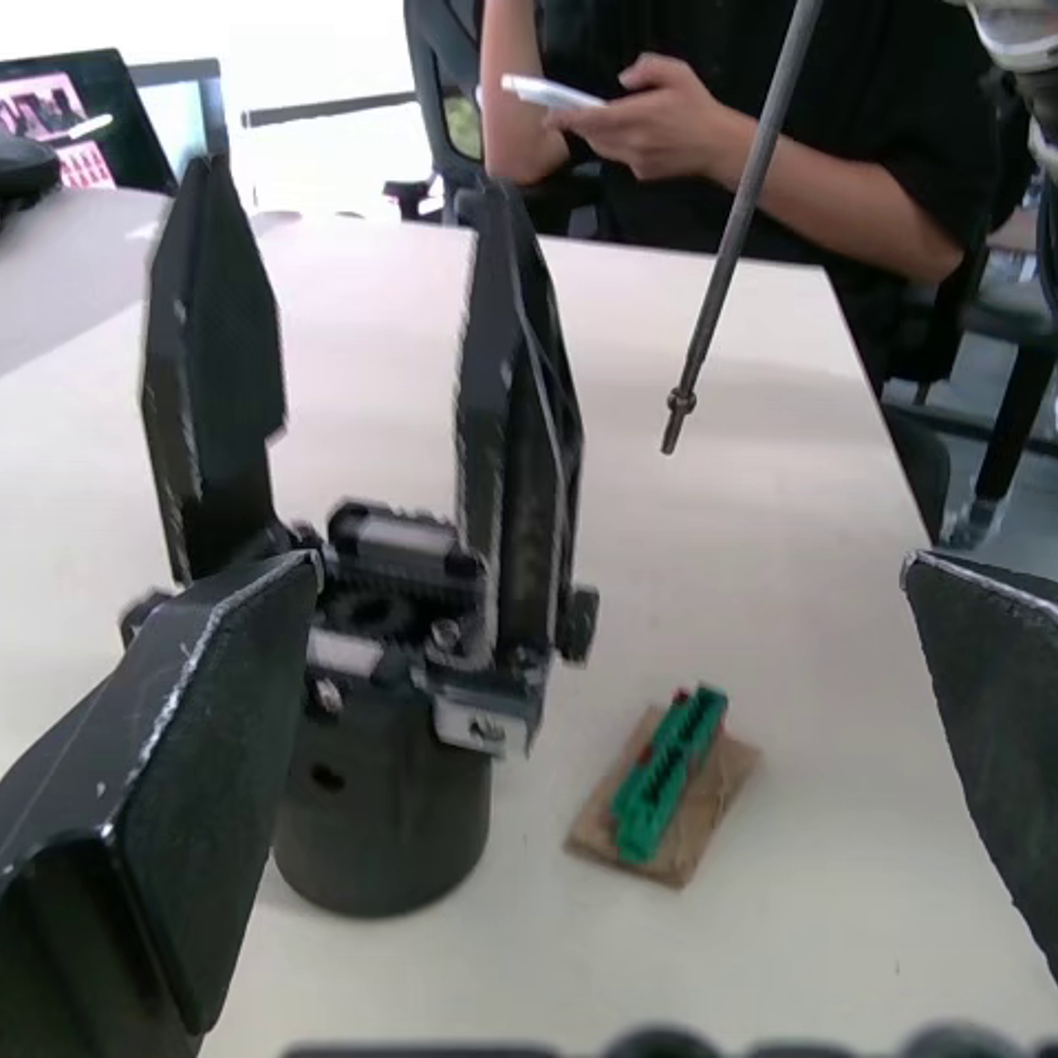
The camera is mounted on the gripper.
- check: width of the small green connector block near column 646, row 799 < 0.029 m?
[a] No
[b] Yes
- [b] Yes
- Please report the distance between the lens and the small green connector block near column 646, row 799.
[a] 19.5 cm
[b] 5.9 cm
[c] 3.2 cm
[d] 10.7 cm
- [a] 19.5 cm
